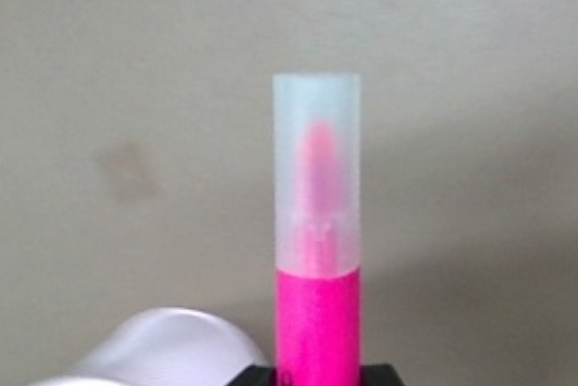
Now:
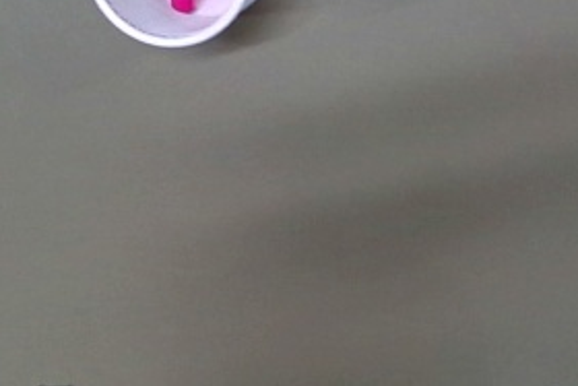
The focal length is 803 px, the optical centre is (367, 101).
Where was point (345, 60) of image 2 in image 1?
out of view
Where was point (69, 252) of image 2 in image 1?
out of view
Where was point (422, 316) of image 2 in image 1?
out of view
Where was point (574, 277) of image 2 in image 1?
out of view
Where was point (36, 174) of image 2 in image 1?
out of view
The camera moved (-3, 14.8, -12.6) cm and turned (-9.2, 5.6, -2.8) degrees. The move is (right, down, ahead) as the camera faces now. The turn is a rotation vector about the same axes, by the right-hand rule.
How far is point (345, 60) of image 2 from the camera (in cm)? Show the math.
Same point in image 1: out of view, so can't triangulate
Depth by eye ≈ 52.8 cm
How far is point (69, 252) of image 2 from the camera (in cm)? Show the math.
Same point in image 1: out of view, so can't triangulate
Depth by eye ≈ 56.4 cm
